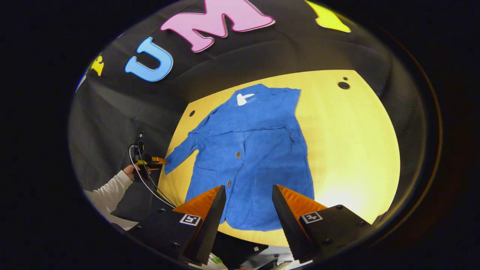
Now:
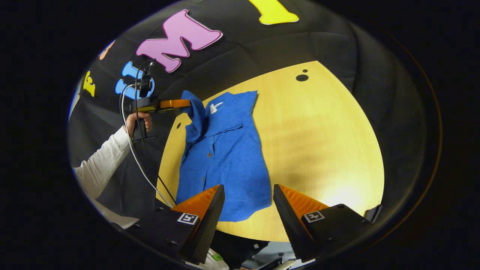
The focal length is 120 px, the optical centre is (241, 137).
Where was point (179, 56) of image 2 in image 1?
[214, 35]
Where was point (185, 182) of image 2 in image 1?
[200, 183]
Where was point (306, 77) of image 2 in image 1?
[347, 85]
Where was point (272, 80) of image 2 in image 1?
[312, 80]
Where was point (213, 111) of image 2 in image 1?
[241, 102]
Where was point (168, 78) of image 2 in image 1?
[191, 59]
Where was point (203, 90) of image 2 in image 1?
[230, 77]
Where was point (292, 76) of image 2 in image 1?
[333, 81]
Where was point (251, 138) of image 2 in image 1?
[298, 143]
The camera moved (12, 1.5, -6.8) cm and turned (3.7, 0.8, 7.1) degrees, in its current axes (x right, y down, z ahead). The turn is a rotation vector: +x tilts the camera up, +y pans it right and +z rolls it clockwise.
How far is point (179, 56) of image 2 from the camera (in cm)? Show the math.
Match in image 1: (214, 35)
Lens distortion: too large to triangulate
Depth by eye ≈ 36.3 cm
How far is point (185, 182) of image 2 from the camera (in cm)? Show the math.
Match in image 1: (200, 183)
Lens distortion: too large to triangulate
Depth by eye ≈ 47.8 cm
